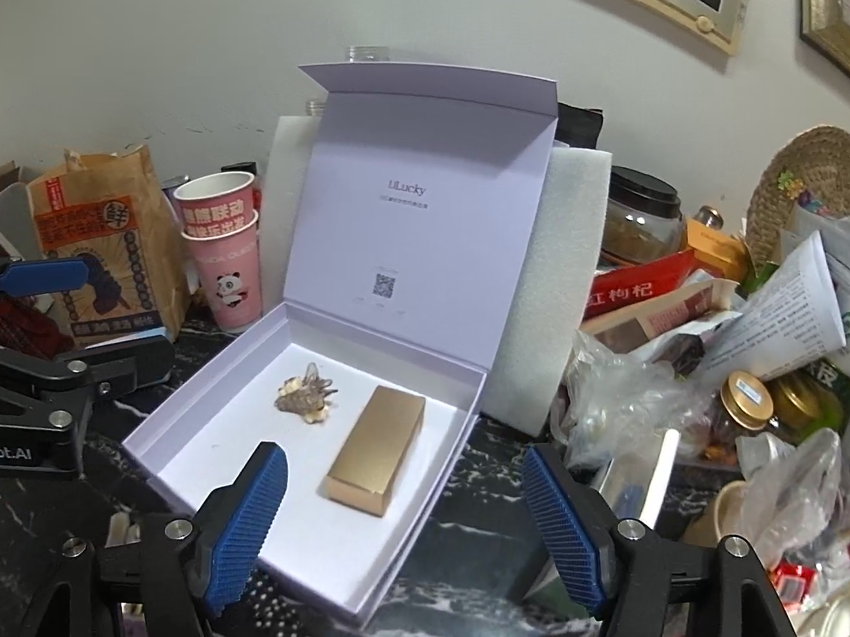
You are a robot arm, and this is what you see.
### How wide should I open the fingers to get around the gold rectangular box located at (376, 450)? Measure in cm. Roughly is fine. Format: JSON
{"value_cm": 5}

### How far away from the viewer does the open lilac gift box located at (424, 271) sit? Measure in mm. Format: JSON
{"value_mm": 335}

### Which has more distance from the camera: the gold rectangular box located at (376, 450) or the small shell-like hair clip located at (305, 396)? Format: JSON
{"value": "small shell-like hair clip"}

